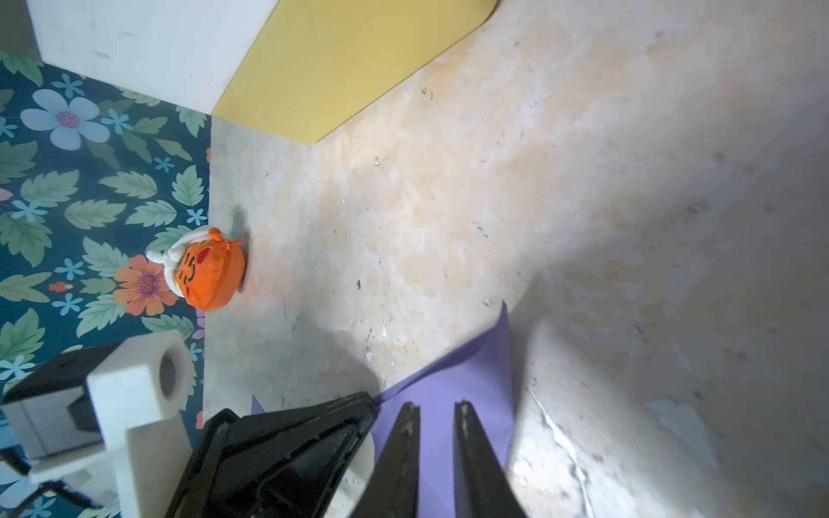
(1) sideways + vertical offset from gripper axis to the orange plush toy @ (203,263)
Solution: 26.6 cm to the left, then 7.5 cm down
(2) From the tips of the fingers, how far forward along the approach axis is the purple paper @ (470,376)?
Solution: Around 3.9 cm
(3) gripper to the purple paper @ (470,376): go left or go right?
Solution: Right
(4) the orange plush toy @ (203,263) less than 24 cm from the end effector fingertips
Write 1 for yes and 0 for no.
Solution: 0
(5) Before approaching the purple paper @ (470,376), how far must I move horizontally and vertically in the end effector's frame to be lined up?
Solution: 2.0 cm to the right, then 2.6 cm down
